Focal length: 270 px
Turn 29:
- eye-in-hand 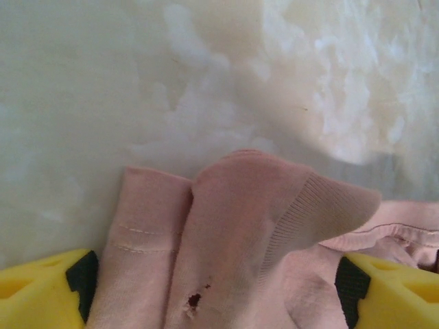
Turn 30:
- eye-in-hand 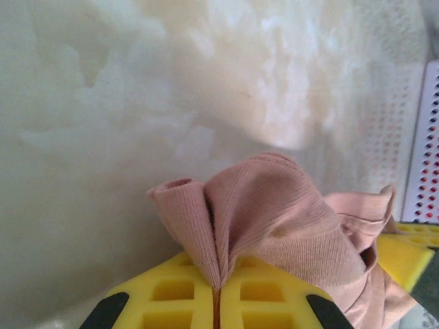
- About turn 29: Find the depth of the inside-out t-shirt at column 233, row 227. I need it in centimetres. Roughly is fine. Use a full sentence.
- The camera is separated from the inside-out t-shirt at column 233, row 227 by 9 cm.
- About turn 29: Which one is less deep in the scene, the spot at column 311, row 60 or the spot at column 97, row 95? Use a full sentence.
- Out of the spot at column 311, row 60 and the spot at column 97, row 95, closest to the camera is the spot at column 97, row 95.
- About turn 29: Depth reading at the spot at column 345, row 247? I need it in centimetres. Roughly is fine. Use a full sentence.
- The spot at column 345, row 247 sits 15 cm from the camera.
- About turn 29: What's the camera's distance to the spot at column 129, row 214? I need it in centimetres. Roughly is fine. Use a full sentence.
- Looking through the camera, the spot at column 129, row 214 is about 10 cm away.
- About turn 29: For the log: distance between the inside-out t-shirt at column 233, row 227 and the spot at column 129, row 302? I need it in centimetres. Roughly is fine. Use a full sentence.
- The real-world distance between the inside-out t-shirt at column 233, row 227 and the spot at column 129, row 302 is approximately 4 cm.
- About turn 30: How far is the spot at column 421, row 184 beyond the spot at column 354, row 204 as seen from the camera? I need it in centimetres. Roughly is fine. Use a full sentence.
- The distance from the camera to the spot at column 421, row 184 exceeds that to the spot at column 354, row 204 by 29 cm.
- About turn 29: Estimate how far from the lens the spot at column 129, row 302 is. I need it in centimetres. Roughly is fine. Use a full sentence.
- The spot at column 129, row 302 has a depth from the camera of 9 cm.
